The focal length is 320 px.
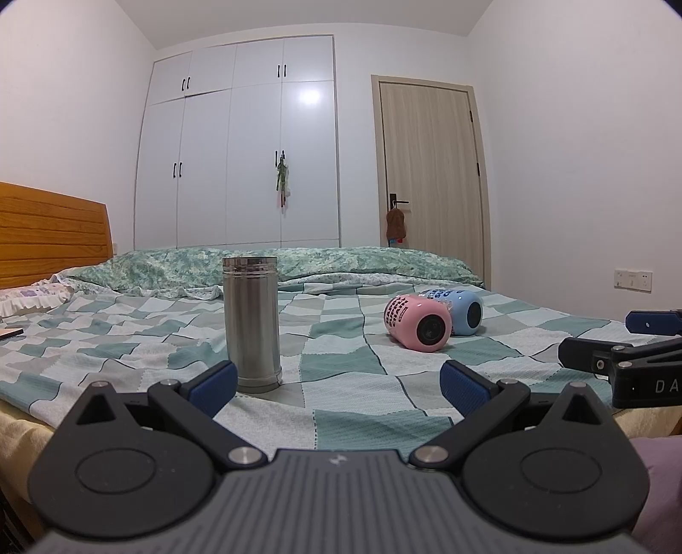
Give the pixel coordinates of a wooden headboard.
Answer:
(46,235)

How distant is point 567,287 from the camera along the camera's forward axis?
5.048ft

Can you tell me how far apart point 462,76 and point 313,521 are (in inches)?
123.14

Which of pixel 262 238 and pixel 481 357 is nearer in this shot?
pixel 481 357

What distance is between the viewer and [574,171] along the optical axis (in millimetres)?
1365

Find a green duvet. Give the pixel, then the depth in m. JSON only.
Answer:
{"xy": [298, 262], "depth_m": 1.174}

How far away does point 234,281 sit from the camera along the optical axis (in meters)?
0.315

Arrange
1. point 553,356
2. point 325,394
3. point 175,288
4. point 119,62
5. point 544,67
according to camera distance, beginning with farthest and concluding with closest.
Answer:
point 119,62 → point 544,67 → point 175,288 → point 553,356 → point 325,394

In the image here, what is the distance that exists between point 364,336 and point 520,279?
1975mm

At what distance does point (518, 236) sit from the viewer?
203.5 cm

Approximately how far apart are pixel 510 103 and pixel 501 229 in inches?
39.99

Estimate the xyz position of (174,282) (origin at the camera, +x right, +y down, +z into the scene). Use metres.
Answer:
(-0.650, -0.011, 1.130)

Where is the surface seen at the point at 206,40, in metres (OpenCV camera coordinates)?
(-1.248, -2.276, 2.106)

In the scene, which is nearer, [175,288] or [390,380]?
[390,380]

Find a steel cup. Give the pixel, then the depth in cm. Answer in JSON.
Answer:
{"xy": [252, 323], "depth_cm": 31.9}

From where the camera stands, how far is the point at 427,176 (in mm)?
2330

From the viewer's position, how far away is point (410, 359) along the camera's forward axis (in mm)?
400

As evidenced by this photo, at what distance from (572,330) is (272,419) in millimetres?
449

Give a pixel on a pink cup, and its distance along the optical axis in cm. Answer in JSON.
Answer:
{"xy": [415, 318], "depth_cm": 43.7}

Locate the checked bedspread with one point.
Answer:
(350,409)

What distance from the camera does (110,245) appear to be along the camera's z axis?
1.804 meters

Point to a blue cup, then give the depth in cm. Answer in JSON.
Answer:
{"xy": [458, 308], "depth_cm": 50.6}

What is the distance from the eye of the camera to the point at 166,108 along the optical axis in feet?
7.074
